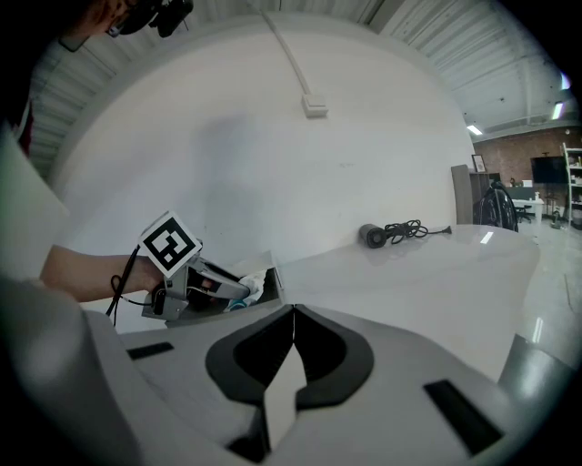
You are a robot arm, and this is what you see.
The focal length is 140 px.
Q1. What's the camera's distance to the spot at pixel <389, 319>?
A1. 16.3 cm

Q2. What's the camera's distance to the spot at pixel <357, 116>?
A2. 45.2 cm

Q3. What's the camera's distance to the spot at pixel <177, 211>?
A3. 43.6 cm

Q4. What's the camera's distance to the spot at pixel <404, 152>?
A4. 49.8 cm

